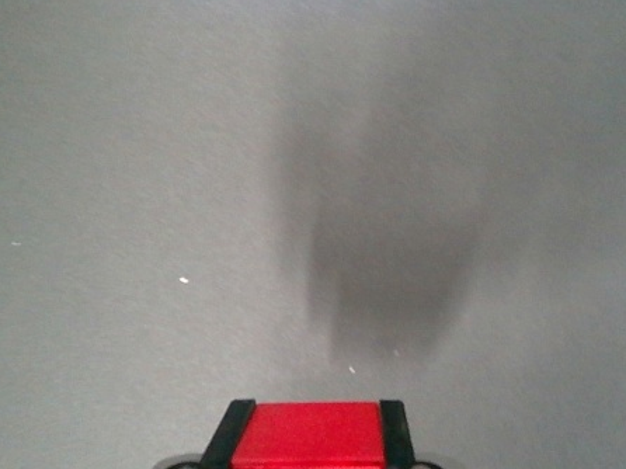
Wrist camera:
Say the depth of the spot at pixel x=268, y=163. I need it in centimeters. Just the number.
19.0
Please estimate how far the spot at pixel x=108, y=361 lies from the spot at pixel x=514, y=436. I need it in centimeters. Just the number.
15.9
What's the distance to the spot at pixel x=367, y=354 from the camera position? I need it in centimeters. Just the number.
20.1
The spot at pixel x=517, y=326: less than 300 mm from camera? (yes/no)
Yes.
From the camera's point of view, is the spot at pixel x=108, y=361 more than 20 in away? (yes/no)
No.
